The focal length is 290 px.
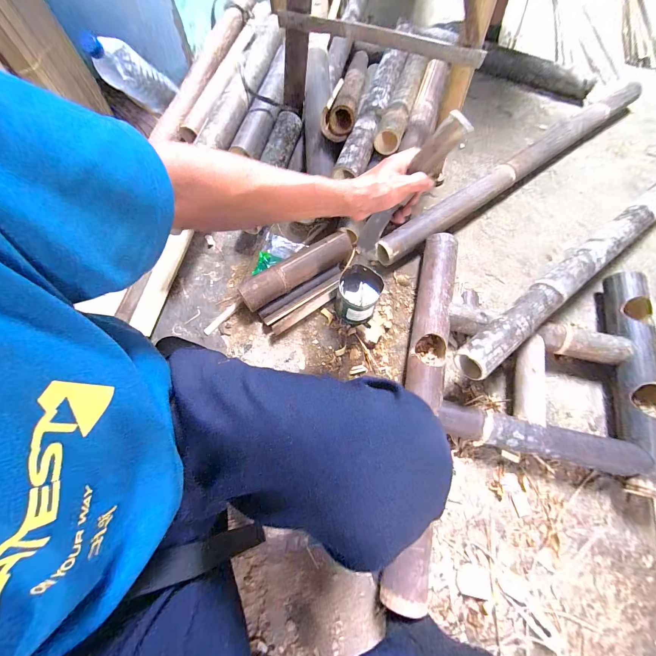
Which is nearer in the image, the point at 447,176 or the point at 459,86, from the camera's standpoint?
the point at 459,86

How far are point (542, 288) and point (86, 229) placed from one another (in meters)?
0.75

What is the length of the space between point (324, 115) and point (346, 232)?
0.27 m

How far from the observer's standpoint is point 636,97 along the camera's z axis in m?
0.96

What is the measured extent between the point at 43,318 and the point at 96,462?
0.11 meters

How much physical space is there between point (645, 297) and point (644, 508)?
450mm

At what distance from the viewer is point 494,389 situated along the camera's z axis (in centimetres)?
66.8

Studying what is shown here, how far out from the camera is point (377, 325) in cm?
72.5

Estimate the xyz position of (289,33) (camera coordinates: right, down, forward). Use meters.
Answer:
(-0.091, -0.690, 0.689)

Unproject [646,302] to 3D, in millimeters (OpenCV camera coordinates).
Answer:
(723, -58, 669)

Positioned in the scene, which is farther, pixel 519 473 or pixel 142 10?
pixel 142 10

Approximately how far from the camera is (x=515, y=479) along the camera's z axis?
24.17 inches

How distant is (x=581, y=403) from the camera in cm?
66.9

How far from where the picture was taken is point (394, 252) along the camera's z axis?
0.74 metres

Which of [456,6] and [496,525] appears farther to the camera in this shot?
[456,6]

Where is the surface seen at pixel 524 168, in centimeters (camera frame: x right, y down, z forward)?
(55.6, -45.0, 83.4)

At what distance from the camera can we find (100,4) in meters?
0.81

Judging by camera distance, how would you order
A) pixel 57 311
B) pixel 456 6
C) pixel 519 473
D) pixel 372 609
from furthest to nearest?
pixel 456 6
pixel 519 473
pixel 372 609
pixel 57 311

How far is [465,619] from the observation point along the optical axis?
20.82 inches

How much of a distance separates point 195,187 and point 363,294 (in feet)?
1.49

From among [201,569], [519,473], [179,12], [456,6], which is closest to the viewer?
[201,569]

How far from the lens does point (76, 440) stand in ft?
0.63

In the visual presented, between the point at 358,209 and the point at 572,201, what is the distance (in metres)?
0.85
